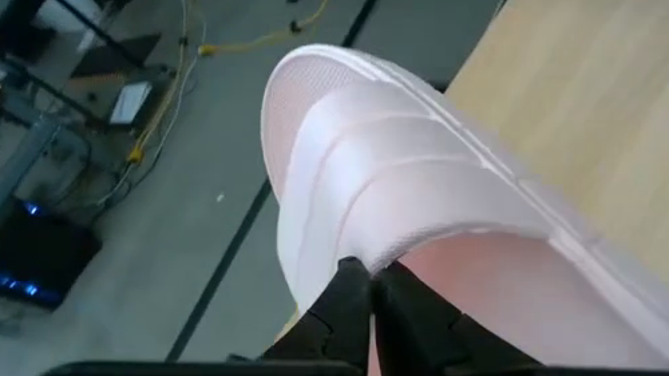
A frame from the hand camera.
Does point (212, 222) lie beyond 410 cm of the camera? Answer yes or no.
no
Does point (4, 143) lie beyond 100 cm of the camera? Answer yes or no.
yes
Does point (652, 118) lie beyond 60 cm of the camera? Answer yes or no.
no
